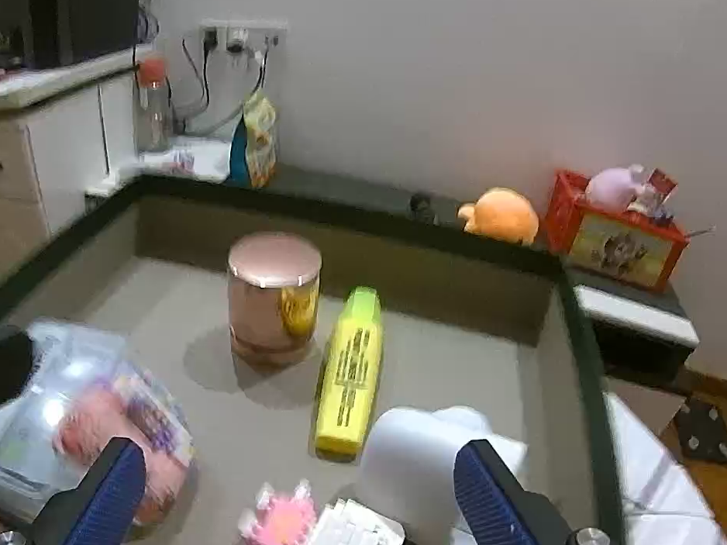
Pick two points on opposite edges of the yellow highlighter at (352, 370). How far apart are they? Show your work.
Physical size ≈ 2.5 cm
Edges: (324, 366), (377, 375)
Apparent size = √((377 − 324)² + (375 − 366)²) = 54 px
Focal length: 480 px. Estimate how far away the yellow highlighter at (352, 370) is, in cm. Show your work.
Distance from the camera = focal length × physical size / apparent size = 480 × 2.5 / 54 = 22.2 cm
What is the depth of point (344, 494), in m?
0.188
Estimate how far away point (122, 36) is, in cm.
100.4
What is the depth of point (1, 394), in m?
0.093
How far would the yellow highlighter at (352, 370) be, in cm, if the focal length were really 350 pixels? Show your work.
Distance from the camera = focal length × physical size / apparent size = 350 × 2.5 / 54 = 16.2 cm
